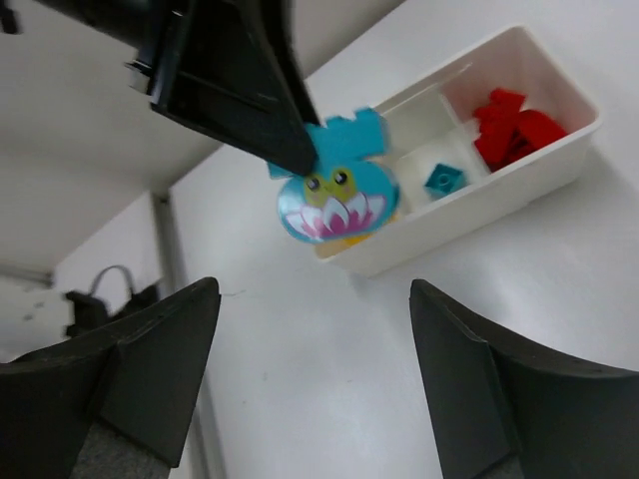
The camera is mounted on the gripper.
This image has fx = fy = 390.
The distance from the camera to pixel <44, 68> is 498 mm.
A straight line from pixel <34, 71> to pixel <417, 428> would be 617 mm long.
Of the two, pixel <549, 202> and pixel <34, 71>, the farther is pixel <34, 71>.
Measured from the camera, pixel <165, 231> is 656 mm away.
Pixel <417, 428> appears at a camera distance of 361 mm.
Along the camera's viewing axis, pixel <121, 121> is 587 mm out.
The distance separating pixel <44, 68> and pixel <549, 202> is roughly 619 mm.
